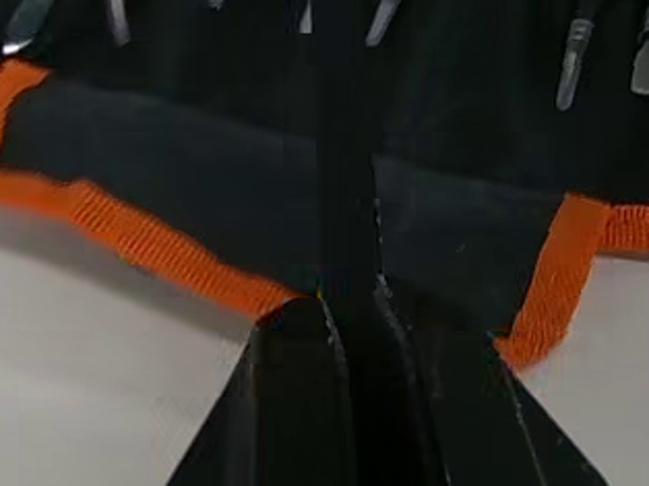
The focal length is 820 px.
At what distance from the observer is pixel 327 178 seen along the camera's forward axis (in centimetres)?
11.0

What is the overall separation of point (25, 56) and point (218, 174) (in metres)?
0.065

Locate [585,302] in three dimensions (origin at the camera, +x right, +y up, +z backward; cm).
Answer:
(5.6, -1.3, -17.6)

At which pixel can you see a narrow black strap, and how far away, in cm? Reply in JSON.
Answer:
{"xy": [346, 180], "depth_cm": 10.9}

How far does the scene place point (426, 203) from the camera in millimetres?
177

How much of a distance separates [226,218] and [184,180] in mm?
14

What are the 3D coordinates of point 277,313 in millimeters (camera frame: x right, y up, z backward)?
(-5, -7, -86)

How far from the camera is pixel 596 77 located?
197 mm

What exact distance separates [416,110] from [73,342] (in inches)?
3.68

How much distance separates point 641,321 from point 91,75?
0.460 ft

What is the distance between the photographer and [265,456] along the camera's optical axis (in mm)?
64

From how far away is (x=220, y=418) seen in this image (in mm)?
71

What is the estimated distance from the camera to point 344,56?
12.4cm

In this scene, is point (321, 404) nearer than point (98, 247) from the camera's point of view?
Yes

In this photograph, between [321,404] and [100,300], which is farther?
[100,300]

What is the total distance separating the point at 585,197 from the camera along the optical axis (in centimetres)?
18.0

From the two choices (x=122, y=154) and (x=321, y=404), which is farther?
(x=122, y=154)

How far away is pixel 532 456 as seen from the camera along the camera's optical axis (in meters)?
0.067
